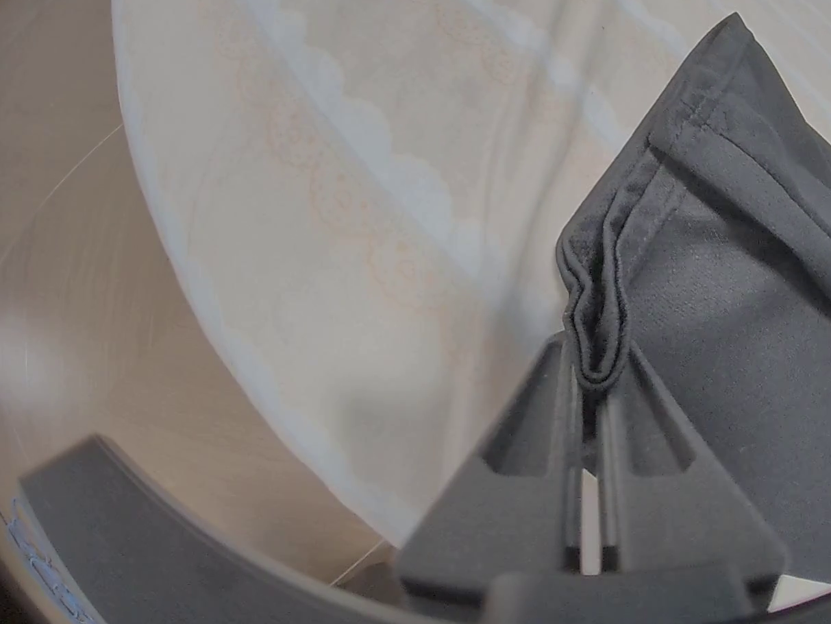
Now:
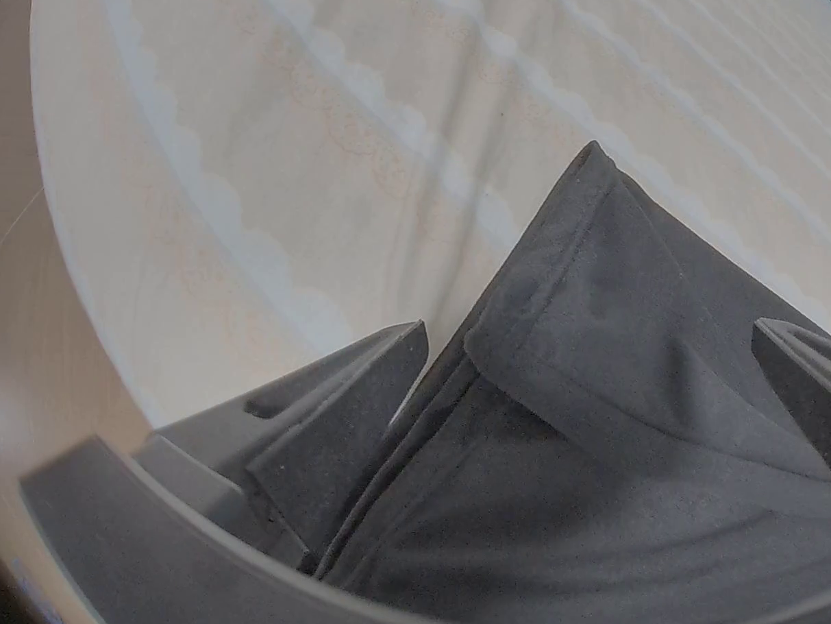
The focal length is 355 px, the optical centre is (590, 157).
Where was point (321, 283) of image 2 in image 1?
[423, 151]
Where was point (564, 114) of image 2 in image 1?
[659, 38]
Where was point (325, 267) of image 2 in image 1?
[428, 136]
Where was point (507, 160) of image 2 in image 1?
[610, 67]
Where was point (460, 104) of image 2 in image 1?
[563, 15]
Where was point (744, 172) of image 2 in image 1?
[826, 119]
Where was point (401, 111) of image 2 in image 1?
[508, 13]
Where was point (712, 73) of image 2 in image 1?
[790, 28]
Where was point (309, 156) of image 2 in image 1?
[418, 39]
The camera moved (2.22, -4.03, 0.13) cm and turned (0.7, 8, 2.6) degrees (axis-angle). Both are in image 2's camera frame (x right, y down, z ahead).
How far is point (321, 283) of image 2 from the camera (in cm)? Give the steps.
Same point in image 1: (423, 151)
Lens distortion: too large to triangulate
Depth by eye ≈ 9.8 cm
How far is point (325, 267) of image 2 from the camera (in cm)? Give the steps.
Same point in image 1: (428, 136)
Lens distortion: too large to triangulate
Depth by eye ≈ 10.1 cm
